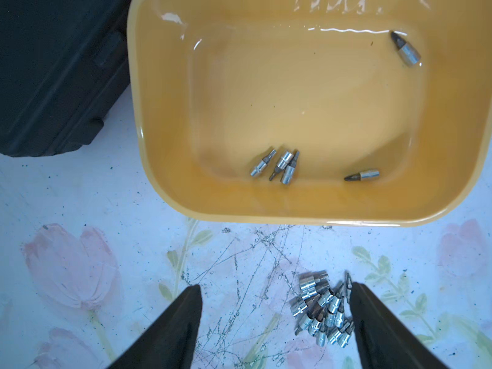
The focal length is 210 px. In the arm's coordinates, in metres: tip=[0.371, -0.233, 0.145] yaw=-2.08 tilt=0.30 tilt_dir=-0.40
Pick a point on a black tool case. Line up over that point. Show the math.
Black tool case: pixel (57, 73)
Spot straight below the gripper: (280, 208)
Gap right in the picture ≈ -0.152 m
Gap up in the picture ≈ 0.111 m
Picture right, in the arm's axes = (cos(yaw), sin(yaw)) = (cos(-2.08), sin(-2.08)) = (-0.487, -0.873)
Picture up, in the arm's axes = (-sin(yaw), cos(yaw)) = (0.873, -0.487)
Move = gap right × picture right + gap up × picture up = -0.152 × (-0.487, -0.873) + 0.111 × (0.873, -0.487) = (0.171, 0.079) m
Target = tip + move = (0.371, -0.233) + (0.171, 0.079) = (0.542, -0.154) m
Distance to move = √(0.171² + 0.079²) = 0.188 m
Lined up before the move (within 0.02 m)? 0.188 ≥ 0.02, so no
